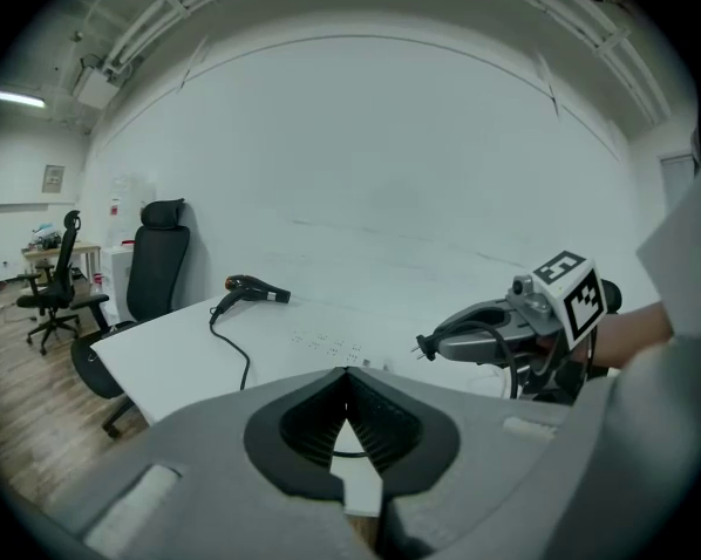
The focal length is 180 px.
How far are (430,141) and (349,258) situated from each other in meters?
0.565

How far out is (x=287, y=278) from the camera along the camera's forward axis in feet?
2.324

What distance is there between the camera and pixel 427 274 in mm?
638

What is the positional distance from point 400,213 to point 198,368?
2.350ft

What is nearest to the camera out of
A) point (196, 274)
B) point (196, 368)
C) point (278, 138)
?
point (196, 368)

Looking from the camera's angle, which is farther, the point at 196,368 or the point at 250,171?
the point at 250,171

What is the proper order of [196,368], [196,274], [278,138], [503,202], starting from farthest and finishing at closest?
[196,274] > [278,138] > [503,202] > [196,368]

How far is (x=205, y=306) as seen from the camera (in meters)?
0.476

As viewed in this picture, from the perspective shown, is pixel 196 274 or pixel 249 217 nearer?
pixel 249 217

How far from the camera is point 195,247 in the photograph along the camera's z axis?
2.466 feet

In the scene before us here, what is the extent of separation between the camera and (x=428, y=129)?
54.0 centimetres

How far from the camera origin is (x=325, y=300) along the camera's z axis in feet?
2.308

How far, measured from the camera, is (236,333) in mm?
385

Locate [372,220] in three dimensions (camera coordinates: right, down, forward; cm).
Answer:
(8.0, -21.9, 63.1)

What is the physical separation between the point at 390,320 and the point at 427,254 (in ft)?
0.919

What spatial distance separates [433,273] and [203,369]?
724mm

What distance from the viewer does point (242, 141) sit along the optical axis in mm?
630

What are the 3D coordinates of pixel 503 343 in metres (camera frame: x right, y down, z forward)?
(0.150, 0.063, 0.136)

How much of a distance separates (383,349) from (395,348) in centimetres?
3.9

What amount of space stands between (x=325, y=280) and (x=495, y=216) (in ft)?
2.391

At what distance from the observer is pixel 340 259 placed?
0.669m

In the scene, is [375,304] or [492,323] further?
[375,304]

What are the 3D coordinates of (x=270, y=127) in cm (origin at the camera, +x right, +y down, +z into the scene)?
(-35.8, -68.7, 60.6)
